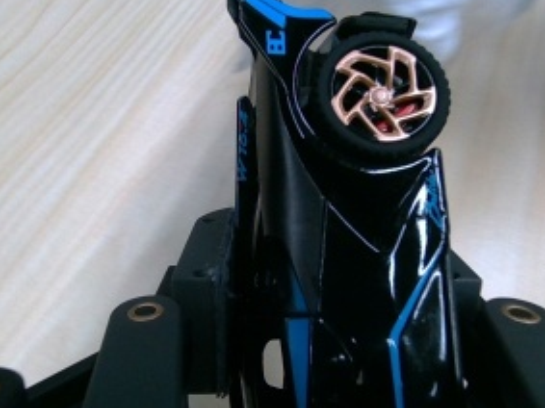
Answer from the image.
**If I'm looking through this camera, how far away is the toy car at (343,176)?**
about 70 millimeters

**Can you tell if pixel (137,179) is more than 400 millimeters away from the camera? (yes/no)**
no

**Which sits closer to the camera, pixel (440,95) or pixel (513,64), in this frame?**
pixel (440,95)

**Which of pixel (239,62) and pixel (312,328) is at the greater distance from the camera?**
pixel (239,62)

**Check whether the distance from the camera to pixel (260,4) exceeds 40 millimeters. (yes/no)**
yes

